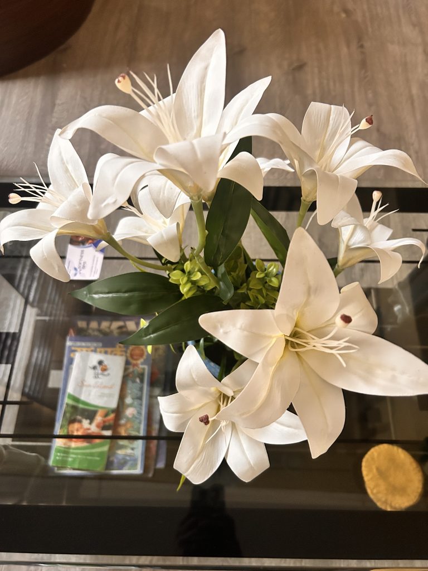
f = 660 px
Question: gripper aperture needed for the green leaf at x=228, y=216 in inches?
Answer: 1.6 inches

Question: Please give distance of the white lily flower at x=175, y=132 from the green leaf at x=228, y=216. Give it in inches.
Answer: 3.9 inches

